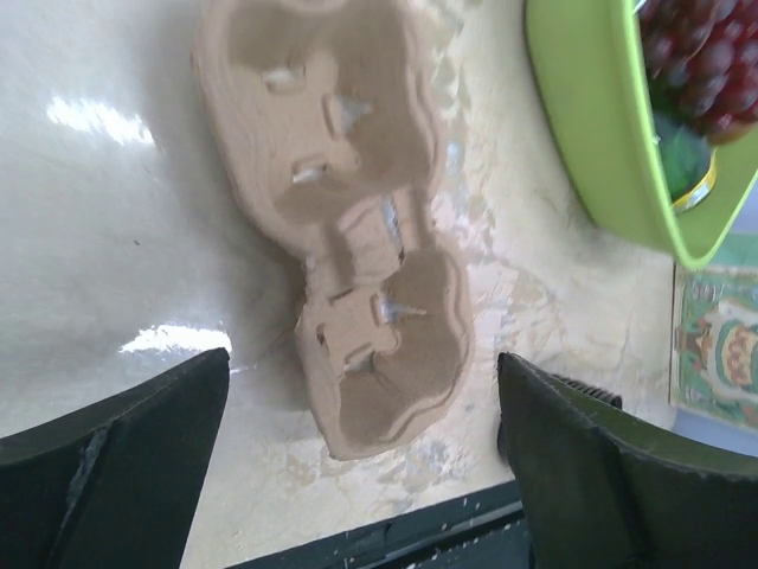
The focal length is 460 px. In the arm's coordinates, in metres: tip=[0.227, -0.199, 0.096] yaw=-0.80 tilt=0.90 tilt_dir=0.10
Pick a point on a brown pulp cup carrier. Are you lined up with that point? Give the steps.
Brown pulp cup carrier: at (329, 139)
Spot straight below the gripper: (296, 333)
Offset right in the image ≈ 0.042 m
Offset up in the image ≈ 0.081 m
Image right, in the arm's axes = (cos(yaw), sin(yaw)) = (cos(-0.80), sin(-0.80)) = (0.697, -0.717)
Image up, in the arm's axes = (-sin(yaw), cos(yaw)) = (0.717, 0.697)
Move = offset right × image right + offset up × image up = 0.042 × (0.697, -0.717) + 0.081 × (0.717, 0.697) = (0.087, 0.026) m
Target = tip + move = (0.227, -0.199) + (0.087, 0.026) = (0.314, -0.173) m
Length of the move = √(0.087² + 0.026²) = 0.091 m
Lined up (within 0.02 m)? 0.091 ≥ 0.02, so no
